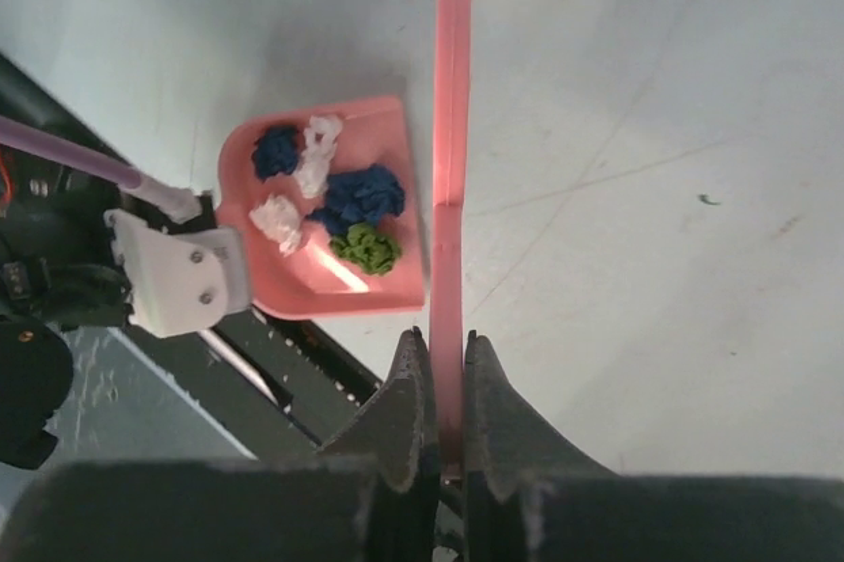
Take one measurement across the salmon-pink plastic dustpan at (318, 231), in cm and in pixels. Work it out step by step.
True span ≈ 14.8 cm
Edge pixels: (307, 109), (326, 316)
Apparent span = sqrt((326 - 307)^2 + (316 - 109)^2) = 208 px
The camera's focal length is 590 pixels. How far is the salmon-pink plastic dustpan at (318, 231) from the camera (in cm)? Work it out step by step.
Distance = focal length * true span / apparent span = 590 * 14.8 / 208 = 42.0 cm
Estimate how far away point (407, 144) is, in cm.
39.5
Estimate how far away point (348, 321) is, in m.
0.45
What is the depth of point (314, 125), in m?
0.41
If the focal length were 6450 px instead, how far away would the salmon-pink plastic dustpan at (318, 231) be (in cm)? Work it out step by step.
Distance = focal length * true span / apparent span = 6450 * 14.8 / 208 = 458.9 cm
